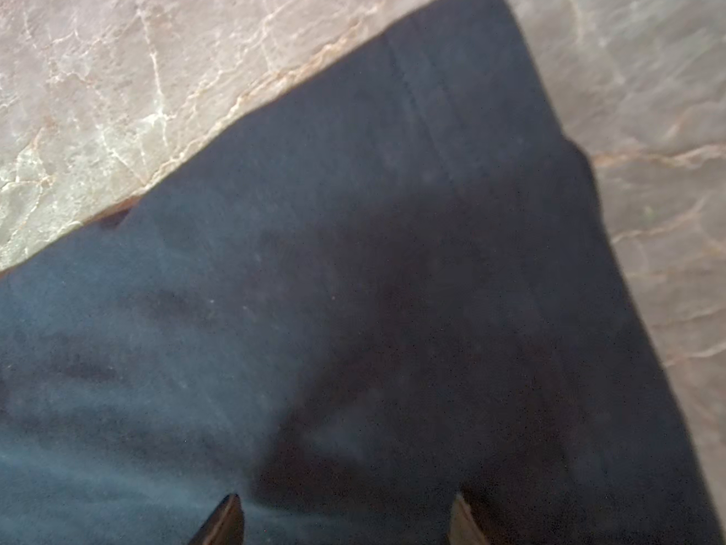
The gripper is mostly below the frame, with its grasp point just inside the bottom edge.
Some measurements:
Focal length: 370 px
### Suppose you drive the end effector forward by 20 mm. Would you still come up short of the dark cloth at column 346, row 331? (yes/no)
yes

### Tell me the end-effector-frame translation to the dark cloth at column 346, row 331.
3 mm to the right; 33 mm up; 31 mm forward

